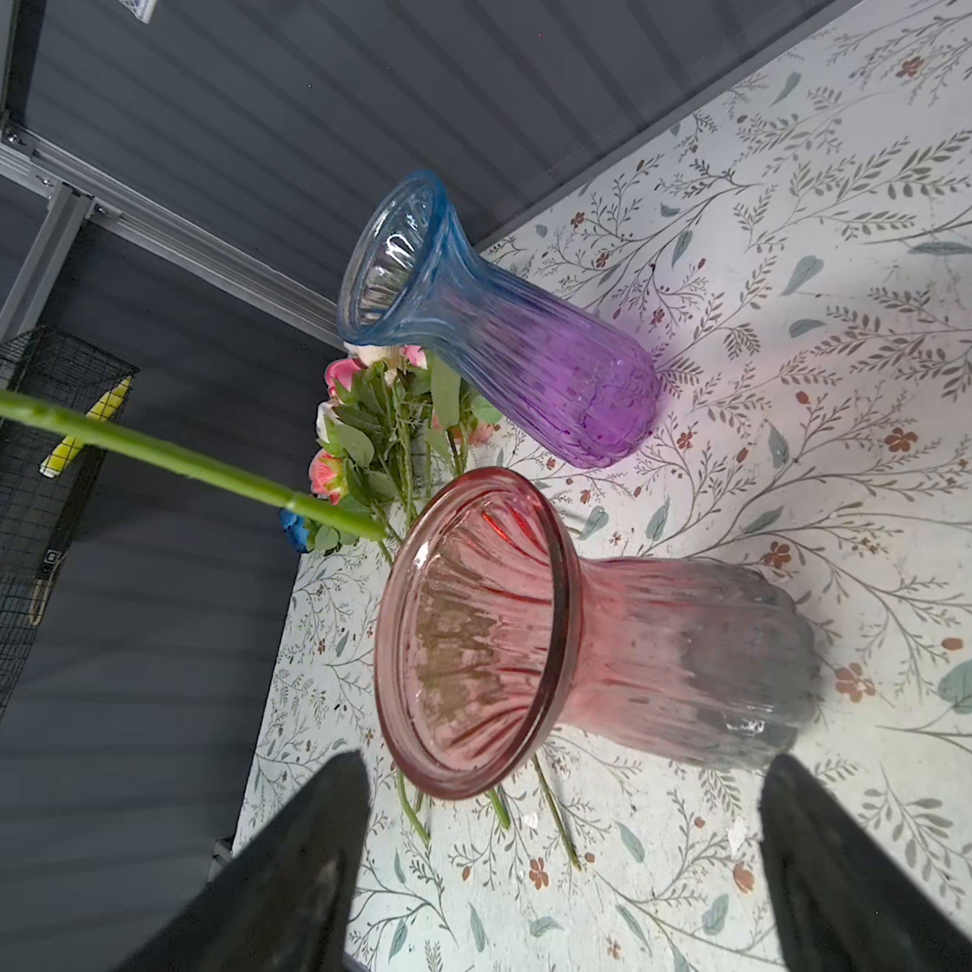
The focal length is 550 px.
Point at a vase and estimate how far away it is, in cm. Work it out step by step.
Position in the image: (561, 373)
Edges: (362, 235), (629, 455)
Size in the image = sqrt((629 - 362)**2 + (455 - 235)**2) = 346 px
Physical size ~ 22.7 cm
Distance from the camera = focal length * physical size / size in the image = 550 * 22.7 / 346 = 36.1 cm
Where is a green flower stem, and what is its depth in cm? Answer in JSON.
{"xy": [567, 838], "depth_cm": 37.2}
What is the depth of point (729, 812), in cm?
30.9
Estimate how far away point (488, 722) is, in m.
0.19
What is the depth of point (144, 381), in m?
0.74
